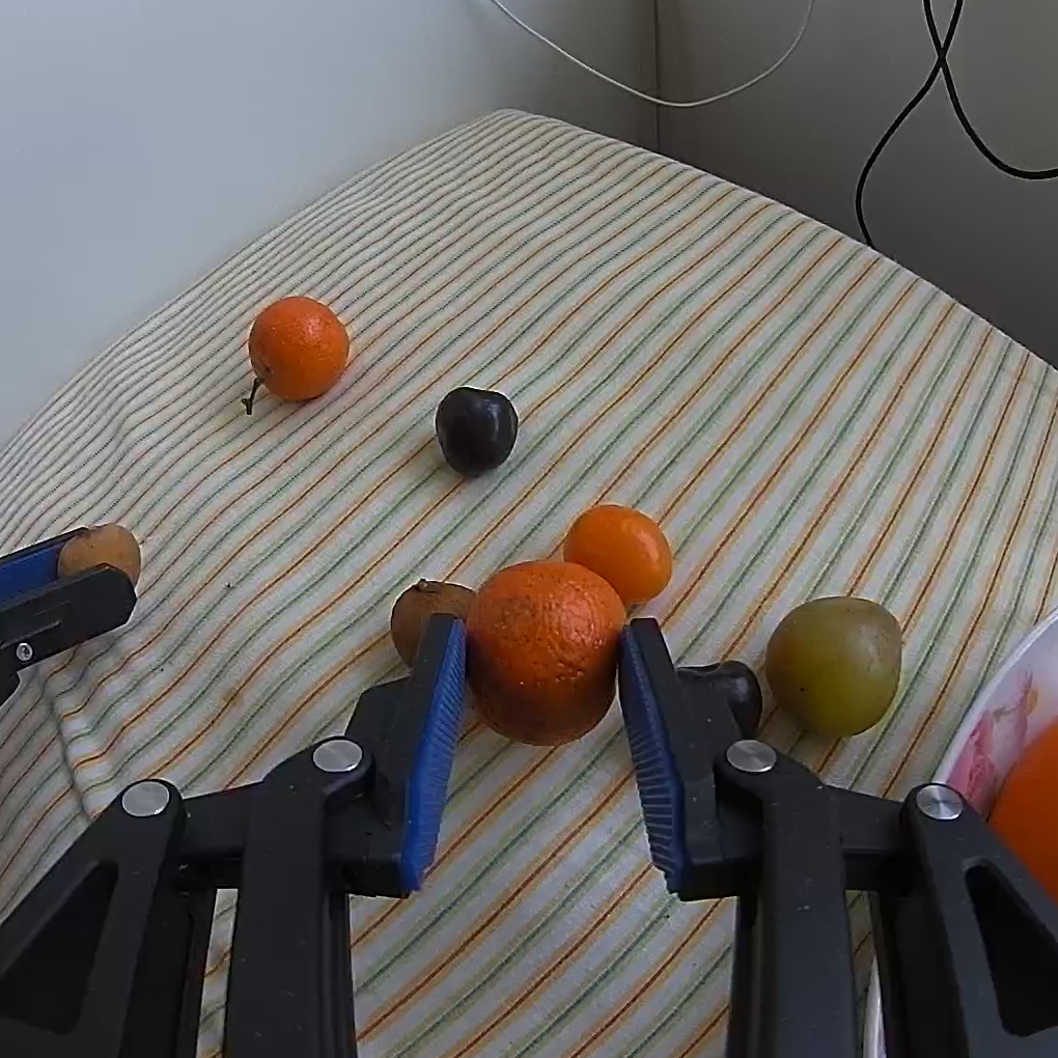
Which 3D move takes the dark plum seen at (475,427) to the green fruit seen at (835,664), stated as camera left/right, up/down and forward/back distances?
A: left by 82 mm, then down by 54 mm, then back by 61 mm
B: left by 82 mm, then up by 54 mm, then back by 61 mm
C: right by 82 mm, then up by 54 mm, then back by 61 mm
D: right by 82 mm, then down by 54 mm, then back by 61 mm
D

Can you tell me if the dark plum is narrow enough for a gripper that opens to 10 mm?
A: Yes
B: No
B

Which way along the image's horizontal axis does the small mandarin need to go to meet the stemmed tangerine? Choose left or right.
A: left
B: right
A

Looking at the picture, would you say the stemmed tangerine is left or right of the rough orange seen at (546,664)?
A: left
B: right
A

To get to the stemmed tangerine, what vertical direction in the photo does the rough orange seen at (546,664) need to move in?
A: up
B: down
A

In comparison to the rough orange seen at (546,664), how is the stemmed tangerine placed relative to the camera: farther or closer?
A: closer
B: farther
B

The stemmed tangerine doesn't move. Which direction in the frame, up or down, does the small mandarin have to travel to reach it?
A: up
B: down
A

